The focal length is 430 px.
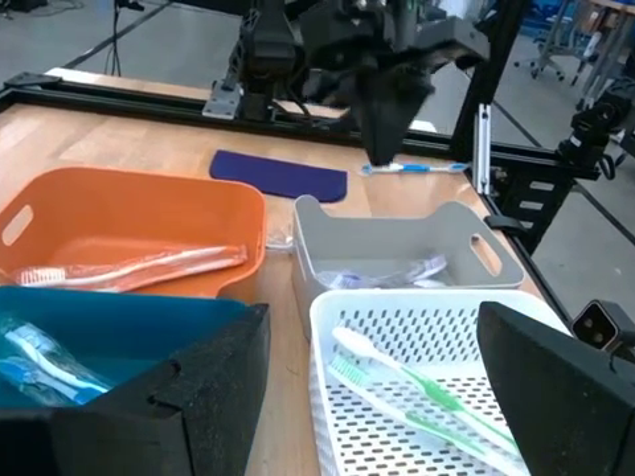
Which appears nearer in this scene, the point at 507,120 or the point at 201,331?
the point at 201,331

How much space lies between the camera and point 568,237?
2.092 meters

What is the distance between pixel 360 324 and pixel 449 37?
0.218m

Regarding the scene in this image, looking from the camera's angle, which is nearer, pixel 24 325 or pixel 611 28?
pixel 24 325

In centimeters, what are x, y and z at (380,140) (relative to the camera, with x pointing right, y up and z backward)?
(5.6, 8.6, -37.7)

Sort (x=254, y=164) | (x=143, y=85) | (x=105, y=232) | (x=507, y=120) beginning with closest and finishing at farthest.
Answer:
(x=105, y=232) → (x=254, y=164) → (x=143, y=85) → (x=507, y=120)

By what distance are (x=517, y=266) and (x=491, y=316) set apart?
0.304m

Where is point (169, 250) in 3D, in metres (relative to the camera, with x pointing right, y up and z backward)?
(-0.147, -0.013, -0.434)

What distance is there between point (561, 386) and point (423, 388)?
24.4cm

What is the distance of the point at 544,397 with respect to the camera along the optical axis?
0.076 metres

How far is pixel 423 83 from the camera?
36.8cm

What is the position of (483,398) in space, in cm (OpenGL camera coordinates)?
(13.0, -12.6, -32.8)

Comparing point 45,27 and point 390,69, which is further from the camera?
point 45,27

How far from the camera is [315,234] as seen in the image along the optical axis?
441mm

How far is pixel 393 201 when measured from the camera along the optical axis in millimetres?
598

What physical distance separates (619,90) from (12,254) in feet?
2.797

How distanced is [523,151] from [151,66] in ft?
9.866

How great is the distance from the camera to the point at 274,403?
32.3cm

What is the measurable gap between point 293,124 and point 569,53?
4.958 meters

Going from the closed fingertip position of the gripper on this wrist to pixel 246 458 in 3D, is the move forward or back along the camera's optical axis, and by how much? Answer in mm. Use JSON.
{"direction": "back", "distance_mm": 20}

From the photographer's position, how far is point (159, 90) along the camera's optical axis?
2.531 feet

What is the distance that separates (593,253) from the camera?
6.599 feet

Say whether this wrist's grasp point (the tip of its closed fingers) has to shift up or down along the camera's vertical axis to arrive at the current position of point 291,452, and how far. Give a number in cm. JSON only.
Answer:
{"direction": "down", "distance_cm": 12.8}

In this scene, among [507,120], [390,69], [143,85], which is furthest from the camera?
[507,120]

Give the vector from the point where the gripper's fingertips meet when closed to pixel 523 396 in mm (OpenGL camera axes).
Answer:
(27, -11, 25)

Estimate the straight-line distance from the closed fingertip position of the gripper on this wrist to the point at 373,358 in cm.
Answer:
20.7

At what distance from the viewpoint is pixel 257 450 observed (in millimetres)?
293
